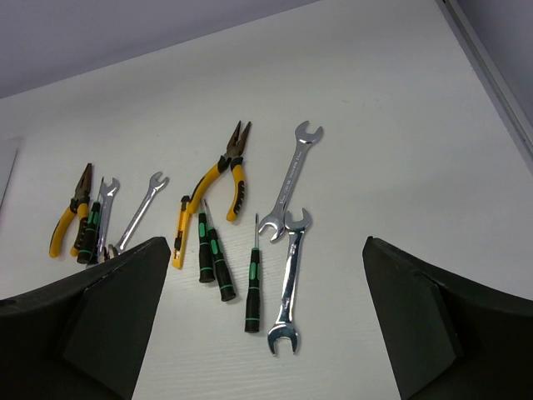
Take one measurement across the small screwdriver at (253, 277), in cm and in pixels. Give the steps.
Real span ≈ 14.4 cm
Opposite edges: (251, 332), (256, 214)
Span in pixels = √((256 - 251)² + (332 - 214)²) = 118 px
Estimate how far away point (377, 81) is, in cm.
47.2
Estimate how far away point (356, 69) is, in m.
0.491
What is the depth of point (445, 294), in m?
0.080
